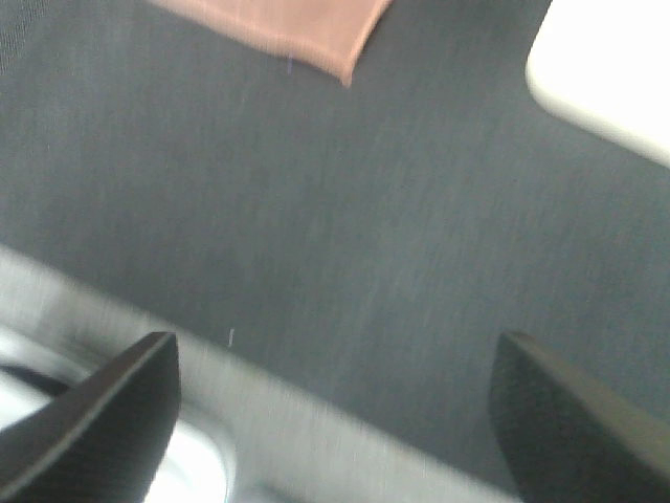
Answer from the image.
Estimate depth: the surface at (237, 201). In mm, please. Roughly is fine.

Approximately 339 millimeters

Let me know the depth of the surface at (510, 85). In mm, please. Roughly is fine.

Approximately 376 millimeters

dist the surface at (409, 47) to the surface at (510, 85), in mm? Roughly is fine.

Approximately 77 millimeters

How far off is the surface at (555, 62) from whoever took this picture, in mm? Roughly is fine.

Approximately 360 millimeters

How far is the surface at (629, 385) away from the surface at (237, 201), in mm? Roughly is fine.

Approximately 267 millimeters

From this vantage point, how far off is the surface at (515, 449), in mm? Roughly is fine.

Approximately 104 millimeters

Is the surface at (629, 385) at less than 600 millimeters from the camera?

Yes

